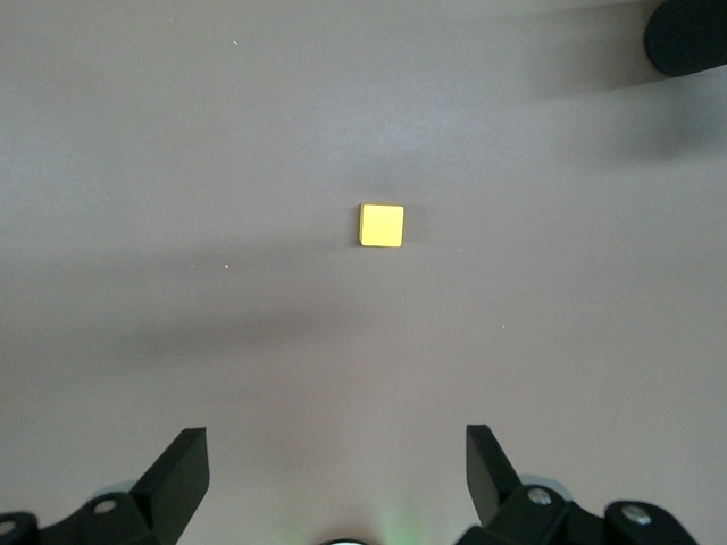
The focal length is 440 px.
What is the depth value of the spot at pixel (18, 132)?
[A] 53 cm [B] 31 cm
[A]
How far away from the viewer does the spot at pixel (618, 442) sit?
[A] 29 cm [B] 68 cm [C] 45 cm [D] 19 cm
[B]
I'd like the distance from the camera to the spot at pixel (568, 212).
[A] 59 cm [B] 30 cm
[A]
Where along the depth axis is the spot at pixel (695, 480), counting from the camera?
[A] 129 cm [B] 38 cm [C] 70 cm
[C]
